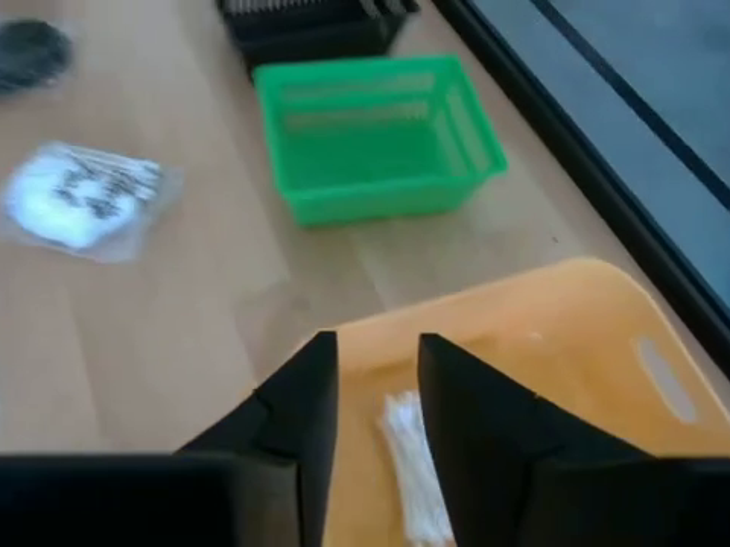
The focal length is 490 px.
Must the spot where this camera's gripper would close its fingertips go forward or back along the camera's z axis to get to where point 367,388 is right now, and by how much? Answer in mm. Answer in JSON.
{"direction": "forward", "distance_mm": 193}

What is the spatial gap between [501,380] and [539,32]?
2.149m

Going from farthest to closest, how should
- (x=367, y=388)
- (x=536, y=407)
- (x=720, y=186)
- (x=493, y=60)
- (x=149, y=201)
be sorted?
(x=720, y=186) > (x=493, y=60) > (x=149, y=201) > (x=367, y=388) > (x=536, y=407)

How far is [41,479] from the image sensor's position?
32mm

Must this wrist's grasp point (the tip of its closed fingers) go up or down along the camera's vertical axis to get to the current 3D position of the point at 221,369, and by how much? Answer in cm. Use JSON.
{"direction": "down", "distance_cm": 4.1}

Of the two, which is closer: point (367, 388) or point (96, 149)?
point (367, 388)

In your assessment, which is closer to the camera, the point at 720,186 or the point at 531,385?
the point at 531,385

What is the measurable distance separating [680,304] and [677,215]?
4.704ft

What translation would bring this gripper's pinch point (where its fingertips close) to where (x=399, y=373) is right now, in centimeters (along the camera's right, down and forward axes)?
(1.7, 4.3, 19.9)

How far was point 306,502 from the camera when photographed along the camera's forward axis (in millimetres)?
62

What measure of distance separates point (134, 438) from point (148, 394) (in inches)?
1.01

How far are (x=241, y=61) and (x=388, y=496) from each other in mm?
361

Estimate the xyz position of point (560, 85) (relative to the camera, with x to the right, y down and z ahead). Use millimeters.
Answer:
(690, -667, 1784)

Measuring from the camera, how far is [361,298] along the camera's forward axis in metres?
0.335

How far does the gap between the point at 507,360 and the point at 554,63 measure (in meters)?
1.826

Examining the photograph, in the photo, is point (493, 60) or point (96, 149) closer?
point (96, 149)

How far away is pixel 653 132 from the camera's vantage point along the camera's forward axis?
1.729m

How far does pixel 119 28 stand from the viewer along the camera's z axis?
1.382ft

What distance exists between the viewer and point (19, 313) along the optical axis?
0.969 ft

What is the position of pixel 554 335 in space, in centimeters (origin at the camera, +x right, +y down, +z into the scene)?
(12.2, 4.0, 32.6)

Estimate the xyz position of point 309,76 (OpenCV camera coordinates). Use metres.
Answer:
(-0.041, -0.143, 0.357)

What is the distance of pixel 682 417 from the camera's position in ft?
0.890

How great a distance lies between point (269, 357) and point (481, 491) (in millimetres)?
245

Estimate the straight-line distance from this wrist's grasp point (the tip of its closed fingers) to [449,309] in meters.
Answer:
0.159

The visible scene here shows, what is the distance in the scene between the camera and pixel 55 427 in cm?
27.0

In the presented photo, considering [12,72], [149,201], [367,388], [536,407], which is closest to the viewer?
[536,407]

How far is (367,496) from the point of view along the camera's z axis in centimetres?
27.5
